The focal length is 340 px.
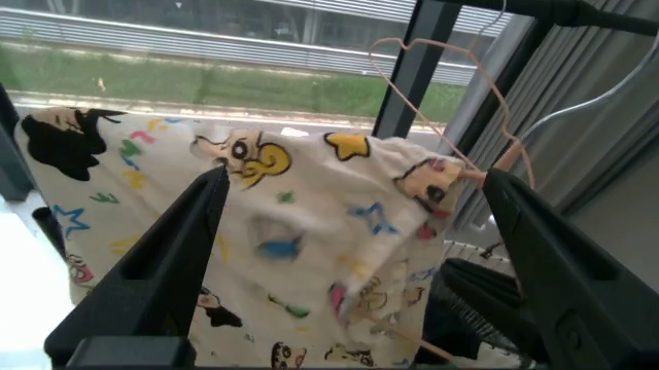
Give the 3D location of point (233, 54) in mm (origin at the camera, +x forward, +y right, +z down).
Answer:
(1199, -334, -479)

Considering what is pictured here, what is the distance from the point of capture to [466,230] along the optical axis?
5.371 ft

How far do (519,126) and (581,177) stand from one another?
1.778 feet

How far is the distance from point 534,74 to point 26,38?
1.70 m

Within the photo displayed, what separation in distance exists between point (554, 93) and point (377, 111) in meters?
0.67

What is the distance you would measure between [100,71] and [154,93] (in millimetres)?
181

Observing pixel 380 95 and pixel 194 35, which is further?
pixel 380 95

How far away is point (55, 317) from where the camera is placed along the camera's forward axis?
3.460ft

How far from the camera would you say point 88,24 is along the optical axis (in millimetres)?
1057

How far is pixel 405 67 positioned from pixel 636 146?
3.584 feet

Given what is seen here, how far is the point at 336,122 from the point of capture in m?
1.48

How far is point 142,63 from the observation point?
3.834 feet

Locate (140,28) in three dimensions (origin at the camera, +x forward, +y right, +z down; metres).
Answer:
(1.089, -0.609, -0.526)

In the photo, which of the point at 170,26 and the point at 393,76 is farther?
the point at 393,76

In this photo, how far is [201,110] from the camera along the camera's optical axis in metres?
1.33

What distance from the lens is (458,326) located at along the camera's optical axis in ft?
2.49

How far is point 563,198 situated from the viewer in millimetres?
1640

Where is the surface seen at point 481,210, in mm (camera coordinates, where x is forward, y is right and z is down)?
(1575, 733, 106)

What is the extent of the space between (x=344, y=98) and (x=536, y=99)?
2.388 ft

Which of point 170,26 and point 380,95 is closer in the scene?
point 170,26

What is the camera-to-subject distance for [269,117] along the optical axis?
55.47 inches
